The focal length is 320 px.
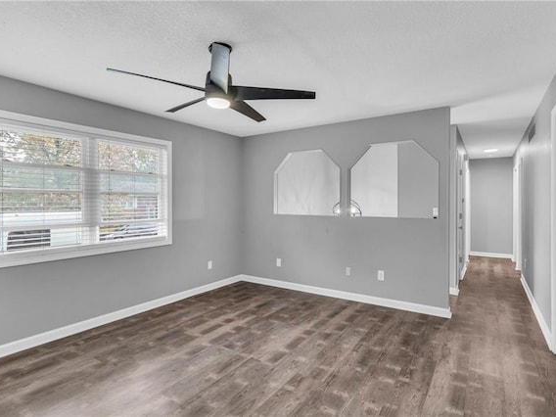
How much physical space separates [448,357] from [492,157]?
686 centimetres

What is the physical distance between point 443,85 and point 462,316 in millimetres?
2667

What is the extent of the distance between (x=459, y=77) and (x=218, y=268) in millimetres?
4089

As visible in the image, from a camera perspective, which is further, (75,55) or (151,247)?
(151,247)

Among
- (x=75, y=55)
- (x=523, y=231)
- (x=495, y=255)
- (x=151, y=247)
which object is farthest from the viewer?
(x=495, y=255)

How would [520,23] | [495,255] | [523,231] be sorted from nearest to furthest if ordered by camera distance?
1. [520,23]
2. [523,231]
3. [495,255]

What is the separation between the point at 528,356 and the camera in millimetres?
2742

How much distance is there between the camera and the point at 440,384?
2.34m

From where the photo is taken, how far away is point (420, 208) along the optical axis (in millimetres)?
5018

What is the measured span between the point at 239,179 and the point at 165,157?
1512mm

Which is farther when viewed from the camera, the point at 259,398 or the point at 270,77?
the point at 270,77

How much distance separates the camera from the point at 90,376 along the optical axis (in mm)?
2519

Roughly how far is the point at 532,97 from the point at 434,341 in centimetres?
279

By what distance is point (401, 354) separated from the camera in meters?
2.81

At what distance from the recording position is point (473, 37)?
2129 millimetres

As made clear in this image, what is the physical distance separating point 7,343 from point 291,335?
2.58m

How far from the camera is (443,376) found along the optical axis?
8.04 feet

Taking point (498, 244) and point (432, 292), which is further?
point (498, 244)

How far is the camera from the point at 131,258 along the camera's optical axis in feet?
12.8

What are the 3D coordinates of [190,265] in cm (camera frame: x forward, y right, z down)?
(464, -127, 83)

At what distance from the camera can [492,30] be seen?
2041mm

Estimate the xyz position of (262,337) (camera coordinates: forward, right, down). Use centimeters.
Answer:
(322, -15, 131)

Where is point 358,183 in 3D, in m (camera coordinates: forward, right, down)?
(5.85, 1.51, -0.47)
